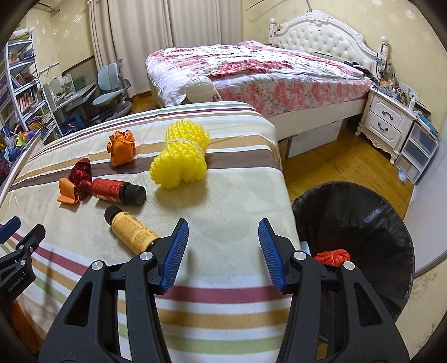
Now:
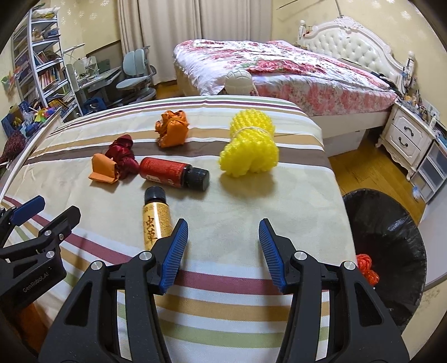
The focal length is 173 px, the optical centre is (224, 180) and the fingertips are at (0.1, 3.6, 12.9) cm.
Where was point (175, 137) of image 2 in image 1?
[121, 156]
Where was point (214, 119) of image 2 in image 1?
[162, 133]
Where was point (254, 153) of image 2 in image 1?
[179, 165]
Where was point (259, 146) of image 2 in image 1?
[182, 157]
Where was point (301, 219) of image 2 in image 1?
[233, 226]
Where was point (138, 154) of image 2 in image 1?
[95, 175]
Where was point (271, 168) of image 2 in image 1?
[204, 176]
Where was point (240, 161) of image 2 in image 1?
[168, 174]
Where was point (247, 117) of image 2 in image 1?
[174, 130]
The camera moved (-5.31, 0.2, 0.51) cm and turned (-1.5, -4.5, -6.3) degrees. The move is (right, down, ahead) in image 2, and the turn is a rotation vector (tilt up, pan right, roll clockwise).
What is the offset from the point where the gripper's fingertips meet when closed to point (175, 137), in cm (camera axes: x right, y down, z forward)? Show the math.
Same point in image 1: (121, 156)
Lens distortion: too large to triangulate
Depth ≈ 19.3 cm
Right of the camera ≈ -5.7 cm
Down from the camera ≈ -5.1 cm
From the fingertips = (right, down, depth) − fingertips = (-5.7, -5.1, 19.3) − (0.1, 3.6, 12.9) = (-5.8, -8.7, 6.4) cm
Is that point where the fingertips would close? no
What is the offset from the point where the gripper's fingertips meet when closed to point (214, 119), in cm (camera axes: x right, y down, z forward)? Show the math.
Same point in image 1: (162, 133)
Lens distortion: too large to triangulate
Depth ≈ 25.1 cm
Right of the camera ≈ -1.4 cm
Down from the camera ≈ -9.2 cm
From the fingertips = (right, down, depth) − fingertips = (-1.4, -9.2, 25.1) − (0.1, 3.6, 12.9) = (-1.5, -12.8, 12.2) cm
Is that point where the fingertips would close? no
